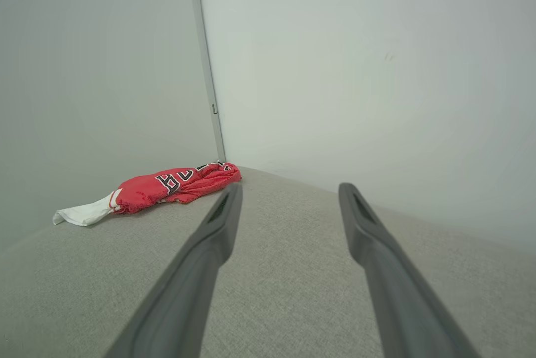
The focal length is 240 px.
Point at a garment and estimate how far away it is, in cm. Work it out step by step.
Location: (179, 184)
Opposite edges: (54, 213), (240, 172)
Span in pixels = √((240 - 54)² + (213 - 172)²) = 190 px
True span ≈ 35.1 cm
Distance = focal length × true span / span in pixels = 240 × 35.1 / 190 = 44.3 cm
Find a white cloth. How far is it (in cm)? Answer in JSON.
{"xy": [82, 215], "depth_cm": 42.8}
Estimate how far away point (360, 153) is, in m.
0.617
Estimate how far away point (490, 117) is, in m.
0.425
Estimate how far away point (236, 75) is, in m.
0.836
